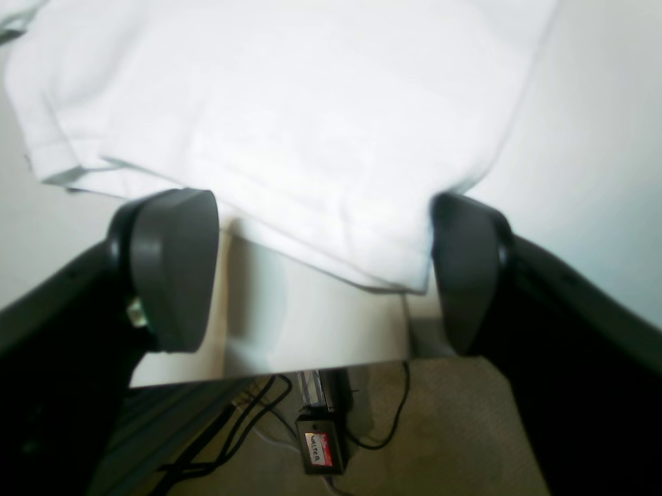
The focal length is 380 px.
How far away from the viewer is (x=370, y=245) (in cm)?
12.3

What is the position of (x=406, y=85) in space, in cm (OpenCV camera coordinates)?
(2.5, -5.4, 12.7)

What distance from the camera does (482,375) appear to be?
0.806m

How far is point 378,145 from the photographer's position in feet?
0.420

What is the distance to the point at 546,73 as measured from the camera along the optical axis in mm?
115

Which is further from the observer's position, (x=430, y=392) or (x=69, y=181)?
(x=430, y=392)

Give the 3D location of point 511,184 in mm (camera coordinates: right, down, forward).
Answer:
(55, -19, 117)

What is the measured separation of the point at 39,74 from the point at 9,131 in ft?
0.116

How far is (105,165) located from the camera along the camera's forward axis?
6.18 inches

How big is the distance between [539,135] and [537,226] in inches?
1.08

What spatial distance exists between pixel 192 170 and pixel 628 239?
143 mm

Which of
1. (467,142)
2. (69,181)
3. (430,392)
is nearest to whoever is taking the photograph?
(467,142)

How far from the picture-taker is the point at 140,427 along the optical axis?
0.370 meters

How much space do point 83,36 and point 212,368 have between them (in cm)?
14.8

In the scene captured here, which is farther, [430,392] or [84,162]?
[430,392]

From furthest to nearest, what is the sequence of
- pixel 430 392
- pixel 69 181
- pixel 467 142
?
pixel 430 392
pixel 69 181
pixel 467 142

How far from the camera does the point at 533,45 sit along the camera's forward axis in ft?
0.380

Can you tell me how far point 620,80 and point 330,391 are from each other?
0.827 metres

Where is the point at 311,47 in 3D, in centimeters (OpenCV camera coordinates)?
(-0.7, -7.3, 13.7)

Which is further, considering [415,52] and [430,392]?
[430,392]

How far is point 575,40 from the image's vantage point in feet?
0.368

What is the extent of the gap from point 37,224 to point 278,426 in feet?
2.953

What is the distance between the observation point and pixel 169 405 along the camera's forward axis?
1.344 ft
